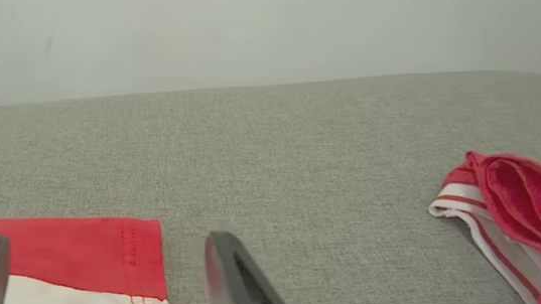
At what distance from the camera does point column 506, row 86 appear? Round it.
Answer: 46 centimeters
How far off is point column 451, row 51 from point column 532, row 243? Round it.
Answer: 45 centimeters
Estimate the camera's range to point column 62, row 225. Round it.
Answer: 21 centimeters
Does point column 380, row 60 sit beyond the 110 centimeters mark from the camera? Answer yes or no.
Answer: no
